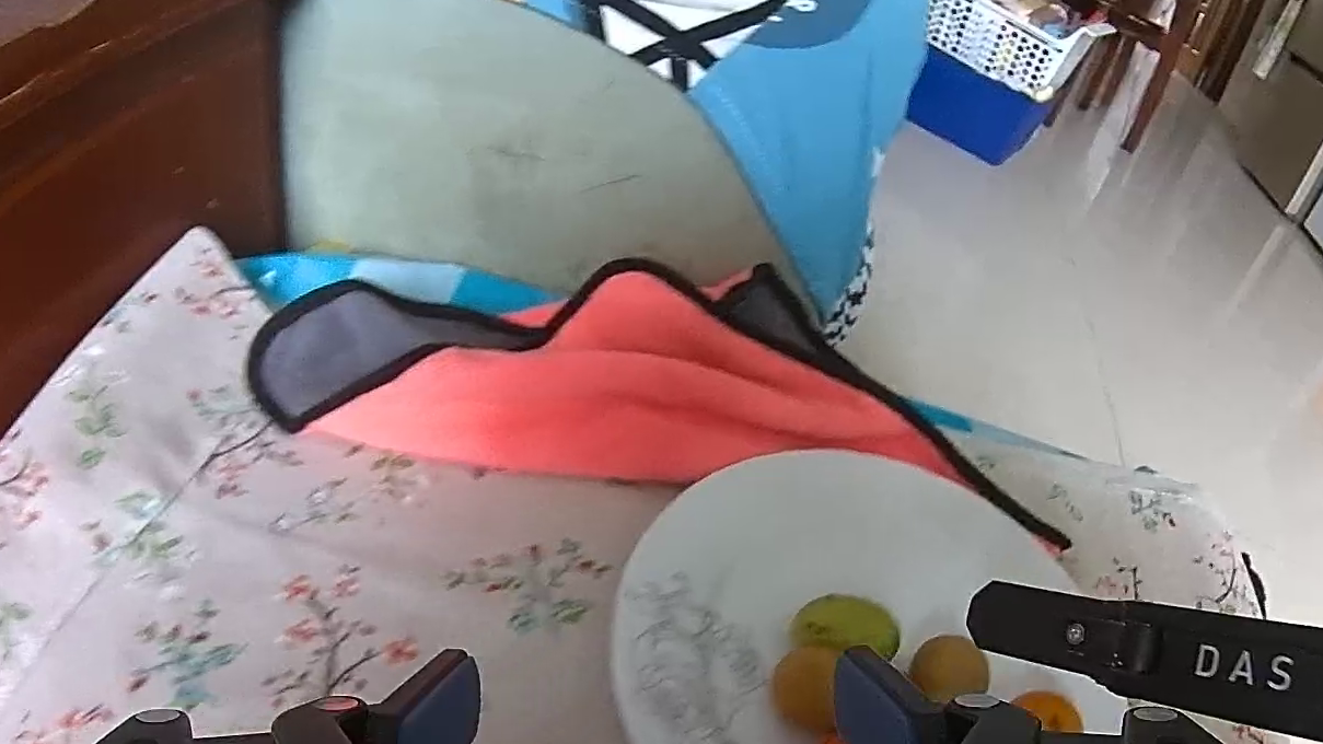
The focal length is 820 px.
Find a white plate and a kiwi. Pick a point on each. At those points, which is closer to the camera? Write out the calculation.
White plate: pixel (777, 533), depth ≈ 32.1 cm
Kiwi: pixel (837, 622), depth ≈ 27.1 cm
Depths: 27.1 < 32.1
Closer to the camera: kiwi
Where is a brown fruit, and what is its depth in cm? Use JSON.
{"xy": [801, 686], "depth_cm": 25.4}
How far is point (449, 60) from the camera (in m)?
0.351
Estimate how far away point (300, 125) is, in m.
0.389
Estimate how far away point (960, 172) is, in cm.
151.3
